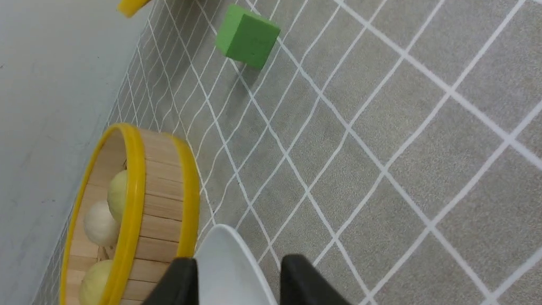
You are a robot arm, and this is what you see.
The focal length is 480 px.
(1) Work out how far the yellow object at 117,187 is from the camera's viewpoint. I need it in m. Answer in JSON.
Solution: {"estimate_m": 0.465}
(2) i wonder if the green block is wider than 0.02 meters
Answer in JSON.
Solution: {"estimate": true}
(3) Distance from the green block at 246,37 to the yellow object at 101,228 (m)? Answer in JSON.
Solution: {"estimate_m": 0.305}
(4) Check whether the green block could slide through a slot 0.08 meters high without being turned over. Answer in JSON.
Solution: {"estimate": true}
